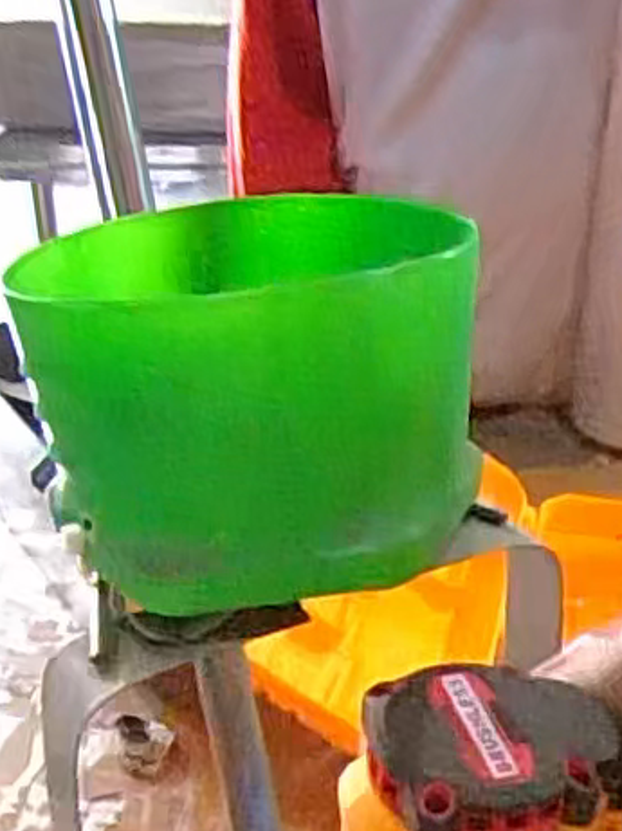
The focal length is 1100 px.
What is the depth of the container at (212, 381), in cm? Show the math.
Edges: (3, 297), (477, 297)
True size ≈ 12.7 cm
Size in the image = 477 − 3 = 474 px
Depth = focal length × true size ÷ size in the image = 1100 × 12.7 ÷ 474 = 29.5 cm
